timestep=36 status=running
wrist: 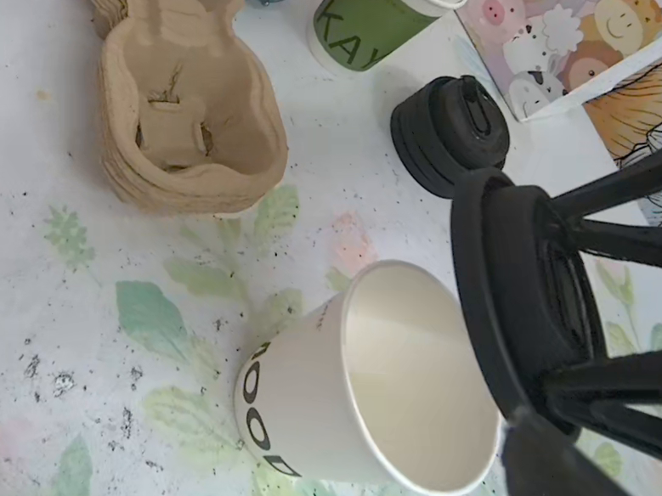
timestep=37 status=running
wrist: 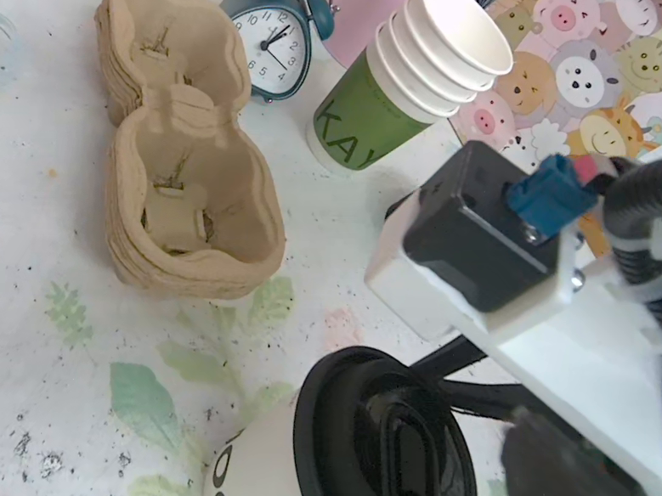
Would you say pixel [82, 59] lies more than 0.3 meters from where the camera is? yep
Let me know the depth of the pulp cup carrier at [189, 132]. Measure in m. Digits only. 0.333
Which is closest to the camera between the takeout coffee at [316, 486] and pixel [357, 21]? takeout coffee at [316, 486]
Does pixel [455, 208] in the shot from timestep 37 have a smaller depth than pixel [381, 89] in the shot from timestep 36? yep
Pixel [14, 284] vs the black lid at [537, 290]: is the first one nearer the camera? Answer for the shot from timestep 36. nope
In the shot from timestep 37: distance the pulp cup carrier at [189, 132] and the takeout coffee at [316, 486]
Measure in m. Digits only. 0.191
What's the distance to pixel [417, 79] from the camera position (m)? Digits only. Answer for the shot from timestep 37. 0.419
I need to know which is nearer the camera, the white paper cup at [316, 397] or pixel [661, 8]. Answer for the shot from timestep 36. white paper cup at [316, 397]
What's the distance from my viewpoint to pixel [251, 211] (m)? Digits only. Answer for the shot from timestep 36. 0.377
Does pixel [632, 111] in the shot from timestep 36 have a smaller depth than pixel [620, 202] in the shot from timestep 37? nope
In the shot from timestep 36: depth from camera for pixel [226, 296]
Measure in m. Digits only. 0.344
